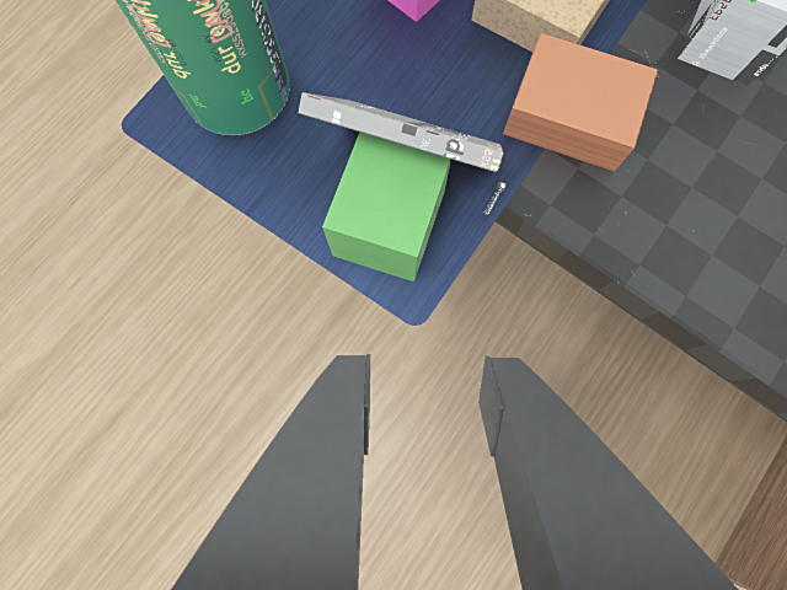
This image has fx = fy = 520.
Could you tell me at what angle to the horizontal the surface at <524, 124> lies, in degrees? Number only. 90
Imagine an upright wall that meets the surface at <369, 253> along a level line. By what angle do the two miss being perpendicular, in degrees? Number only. 90
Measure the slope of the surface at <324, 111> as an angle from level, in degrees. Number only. 34
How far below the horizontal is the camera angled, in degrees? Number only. 76
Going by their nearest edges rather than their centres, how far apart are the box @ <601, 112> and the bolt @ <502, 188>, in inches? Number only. 1.3
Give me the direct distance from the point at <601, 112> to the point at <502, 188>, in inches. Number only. 2.7
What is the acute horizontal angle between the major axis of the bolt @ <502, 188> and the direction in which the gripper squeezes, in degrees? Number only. 61
